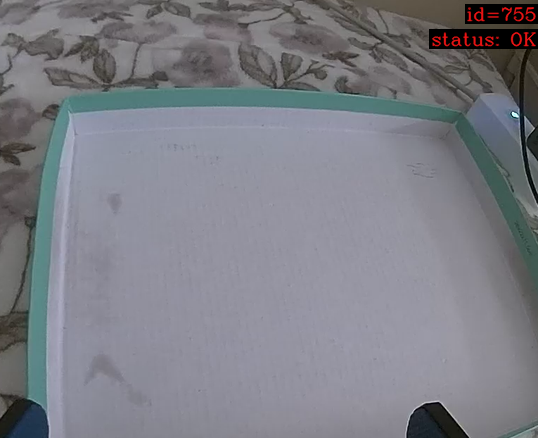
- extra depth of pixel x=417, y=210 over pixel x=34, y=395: 135 mm.
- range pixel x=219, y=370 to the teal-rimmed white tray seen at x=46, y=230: 105 mm.
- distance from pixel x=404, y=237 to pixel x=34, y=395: 218 mm.
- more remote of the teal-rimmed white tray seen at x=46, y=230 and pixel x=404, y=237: Pixel x=404, y=237.
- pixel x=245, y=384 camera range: 186 mm.
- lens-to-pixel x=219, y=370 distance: 187 mm.
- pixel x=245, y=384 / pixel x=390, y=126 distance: 217 mm.
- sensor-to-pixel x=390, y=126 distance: 312 mm.
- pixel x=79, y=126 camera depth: 249 mm.
